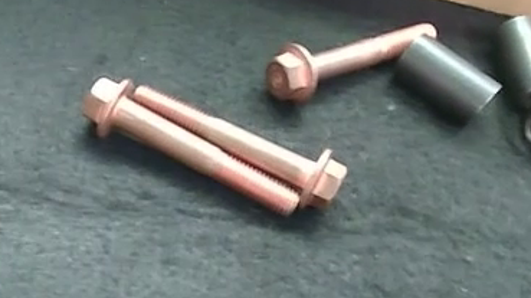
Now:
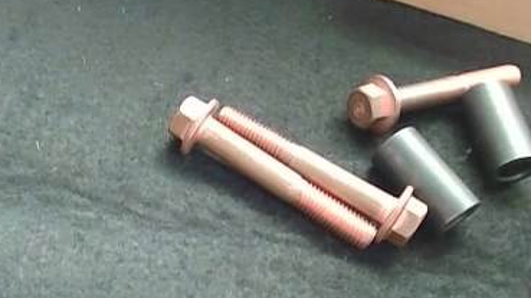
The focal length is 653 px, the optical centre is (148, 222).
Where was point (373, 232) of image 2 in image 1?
[296, 198]
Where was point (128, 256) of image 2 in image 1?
[50, 246]
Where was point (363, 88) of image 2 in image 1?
[280, 58]
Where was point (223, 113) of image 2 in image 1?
[139, 92]
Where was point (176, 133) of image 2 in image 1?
[91, 116]
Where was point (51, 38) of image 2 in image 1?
out of view
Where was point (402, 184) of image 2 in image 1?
[320, 149]
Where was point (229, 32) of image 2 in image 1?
[142, 10]
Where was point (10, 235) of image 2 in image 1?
out of view
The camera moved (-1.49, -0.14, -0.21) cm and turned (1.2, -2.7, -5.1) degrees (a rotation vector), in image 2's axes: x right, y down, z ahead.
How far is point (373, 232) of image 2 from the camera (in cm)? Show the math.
Same point in image 1: (296, 198)
Lens distortion: small
Without the rotation = (296, 198) rotated by (-1.2, 2.7, 5.1) degrees = (330, 226)
Shift in x = 330 - 373 = -43 px
Pixels from centre = 330 - 148 = 182 px
Depth = (focal length * move right - pixels from centre * move ahead) / shift = (653 * (-1.49) - 182 * (-0.21)) / (-43) = (-972.97 - (-38.22)) / (-43) = -934.75 / (-43) = 21.7 cm
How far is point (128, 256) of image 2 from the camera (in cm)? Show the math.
Same point in image 1: (50, 246)
Lens distortion: small
Without the rotation = (50, 246) rotated by (-1.2, 2.7, 5.1) degrees = (79, 252)
Shift in x = 79 - 128 = -49 px
Pixels from centre = 79 - 148 = -69 px
Depth = (focal length * move right - pixels from centre * move ahead) / shift = (653 * (-1.49) - (-69) * (-0.21)) / (-49) = (-972.97 - 14.49) / (-49) = -987.46 / (-49) = 20.2 cm
